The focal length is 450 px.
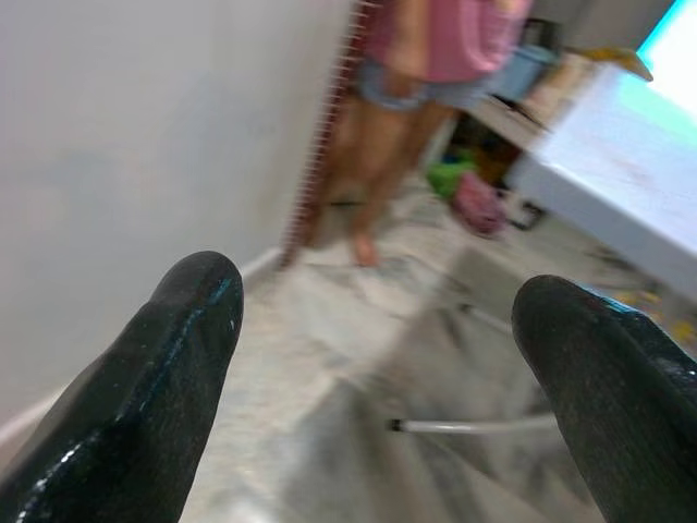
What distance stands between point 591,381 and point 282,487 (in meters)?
0.886

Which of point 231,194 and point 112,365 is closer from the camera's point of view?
point 112,365

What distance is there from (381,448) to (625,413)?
3.126 ft

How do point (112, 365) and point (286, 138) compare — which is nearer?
point (112, 365)

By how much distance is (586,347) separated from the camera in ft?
0.256

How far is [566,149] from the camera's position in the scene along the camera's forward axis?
50.1 cm

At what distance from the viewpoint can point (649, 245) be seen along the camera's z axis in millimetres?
433

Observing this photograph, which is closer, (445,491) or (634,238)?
(634,238)

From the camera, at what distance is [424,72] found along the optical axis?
876 millimetres

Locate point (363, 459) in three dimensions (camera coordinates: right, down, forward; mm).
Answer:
(27, 409, 918)

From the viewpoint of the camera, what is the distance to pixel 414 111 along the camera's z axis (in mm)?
993

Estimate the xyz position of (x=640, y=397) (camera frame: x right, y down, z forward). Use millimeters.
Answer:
(42, 20, 64)

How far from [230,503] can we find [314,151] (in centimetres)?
70.6

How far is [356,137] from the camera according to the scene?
3.386ft

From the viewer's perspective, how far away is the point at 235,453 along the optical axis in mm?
854

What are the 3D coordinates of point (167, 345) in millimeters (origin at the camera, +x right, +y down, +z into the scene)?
(-27, 13, 66)

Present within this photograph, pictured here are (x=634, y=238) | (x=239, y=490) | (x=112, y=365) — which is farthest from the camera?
(x=239, y=490)

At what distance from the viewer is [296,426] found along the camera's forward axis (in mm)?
920

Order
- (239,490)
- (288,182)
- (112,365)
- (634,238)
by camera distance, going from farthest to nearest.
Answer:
1. (288,182)
2. (239,490)
3. (634,238)
4. (112,365)

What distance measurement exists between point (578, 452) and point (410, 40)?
0.892 metres

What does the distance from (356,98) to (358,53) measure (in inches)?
4.70

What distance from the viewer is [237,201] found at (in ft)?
2.817
